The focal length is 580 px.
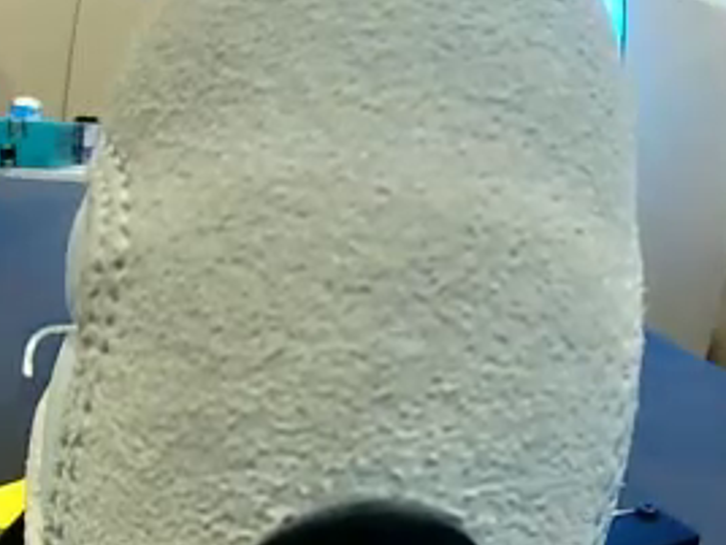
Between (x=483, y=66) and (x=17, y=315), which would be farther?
(x=17, y=315)

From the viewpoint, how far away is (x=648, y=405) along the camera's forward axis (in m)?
0.27

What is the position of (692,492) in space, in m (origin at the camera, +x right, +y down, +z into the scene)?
(0.131, 0.083, 0.185)

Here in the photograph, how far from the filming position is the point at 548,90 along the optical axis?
0.184 ft

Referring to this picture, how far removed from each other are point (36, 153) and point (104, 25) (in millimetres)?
840

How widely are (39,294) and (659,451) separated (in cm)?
33.2

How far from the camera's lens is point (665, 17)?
2.23 meters

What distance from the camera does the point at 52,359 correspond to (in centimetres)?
21.7

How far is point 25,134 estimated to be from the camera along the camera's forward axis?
5.130 ft

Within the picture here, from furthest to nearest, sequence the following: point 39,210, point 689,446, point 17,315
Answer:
point 39,210 → point 17,315 → point 689,446

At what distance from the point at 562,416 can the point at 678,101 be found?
9.275 ft

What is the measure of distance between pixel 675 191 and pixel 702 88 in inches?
20.88

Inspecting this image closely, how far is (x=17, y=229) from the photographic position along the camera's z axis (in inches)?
17.92

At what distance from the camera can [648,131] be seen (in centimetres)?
233.3

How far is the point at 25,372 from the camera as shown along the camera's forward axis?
197mm

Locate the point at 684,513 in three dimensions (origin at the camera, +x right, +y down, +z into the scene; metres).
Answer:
(0.118, 0.084, 0.169)

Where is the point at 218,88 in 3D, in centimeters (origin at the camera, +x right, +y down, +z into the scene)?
(-1.4, -1.8, 5.2)

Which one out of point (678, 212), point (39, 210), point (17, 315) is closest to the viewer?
point (17, 315)

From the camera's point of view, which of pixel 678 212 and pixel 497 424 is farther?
pixel 678 212

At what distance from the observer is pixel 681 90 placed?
231.0 centimetres

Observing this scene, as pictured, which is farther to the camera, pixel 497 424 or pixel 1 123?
pixel 1 123
